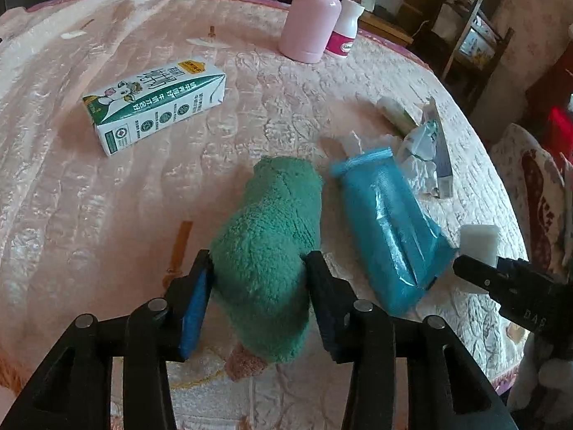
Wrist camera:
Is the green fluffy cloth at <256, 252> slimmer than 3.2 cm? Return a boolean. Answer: false
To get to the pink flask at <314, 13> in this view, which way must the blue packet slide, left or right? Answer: left
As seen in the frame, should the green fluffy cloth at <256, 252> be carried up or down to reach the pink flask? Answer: up
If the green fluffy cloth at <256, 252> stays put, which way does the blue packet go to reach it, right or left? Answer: left
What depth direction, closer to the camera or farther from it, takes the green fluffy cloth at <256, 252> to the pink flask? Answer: farther
